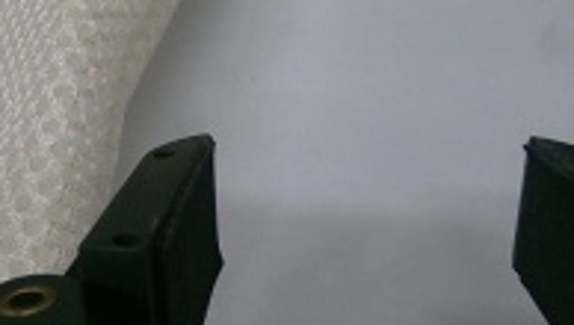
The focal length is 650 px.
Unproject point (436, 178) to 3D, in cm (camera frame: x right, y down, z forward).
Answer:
(3.4, 0.4, 14.3)

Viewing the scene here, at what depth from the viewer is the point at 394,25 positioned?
0.173 metres

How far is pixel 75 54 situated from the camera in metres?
0.128

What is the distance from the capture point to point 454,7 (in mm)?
175

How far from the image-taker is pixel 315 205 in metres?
0.141

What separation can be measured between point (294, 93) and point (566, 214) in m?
0.088

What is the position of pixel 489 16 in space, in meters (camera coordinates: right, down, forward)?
(0.055, -0.040, 0.172)

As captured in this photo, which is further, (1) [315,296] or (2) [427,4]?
(2) [427,4]

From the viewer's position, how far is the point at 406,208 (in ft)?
0.456

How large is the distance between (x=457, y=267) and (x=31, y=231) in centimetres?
8.1

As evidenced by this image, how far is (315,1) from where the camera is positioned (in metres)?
0.181

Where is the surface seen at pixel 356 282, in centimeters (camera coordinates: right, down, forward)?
(1.4, 2.4, 13.0)

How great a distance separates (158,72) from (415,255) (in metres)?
0.083

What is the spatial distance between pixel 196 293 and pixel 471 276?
0.066m

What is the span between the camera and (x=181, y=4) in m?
0.185

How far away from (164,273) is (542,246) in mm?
53

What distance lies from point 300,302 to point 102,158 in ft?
0.156

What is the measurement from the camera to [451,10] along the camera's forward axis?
0.573ft

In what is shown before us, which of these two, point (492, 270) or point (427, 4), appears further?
point (427, 4)

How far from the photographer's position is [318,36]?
0.566 ft
